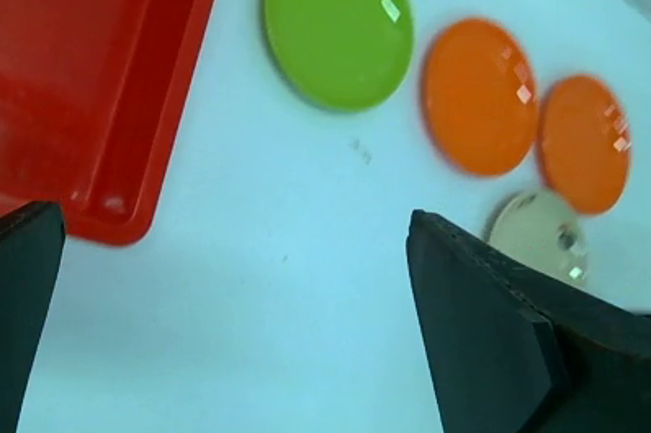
I'm aiming for the green plate at (339, 18): left or right from here? Tell me briefly. That's right.
Determine if the end effector, advanced 50 centimeters along its pointing direction, would still be short of the green plate at (339, 18). Return a boolean. false
